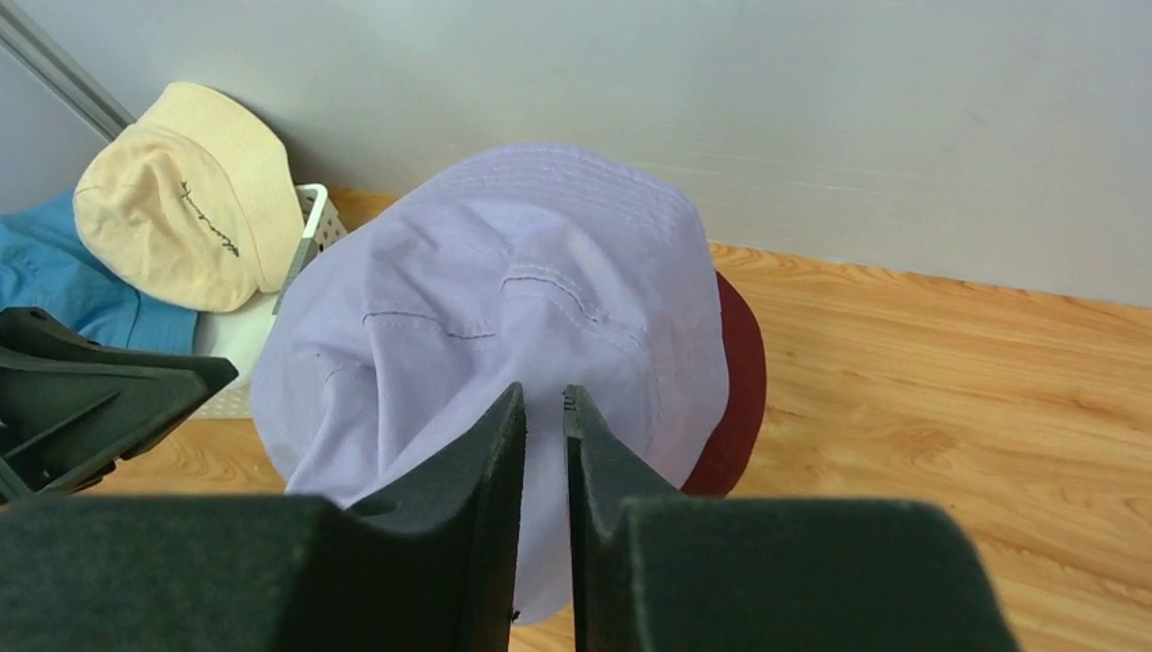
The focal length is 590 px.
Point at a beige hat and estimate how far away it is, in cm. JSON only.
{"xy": [189, 218], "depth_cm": 55.6}
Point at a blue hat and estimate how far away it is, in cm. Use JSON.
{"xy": [53, 277], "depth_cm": 53.9}
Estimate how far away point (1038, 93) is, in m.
0.318
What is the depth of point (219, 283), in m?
0.581
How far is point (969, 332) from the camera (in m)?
0.433
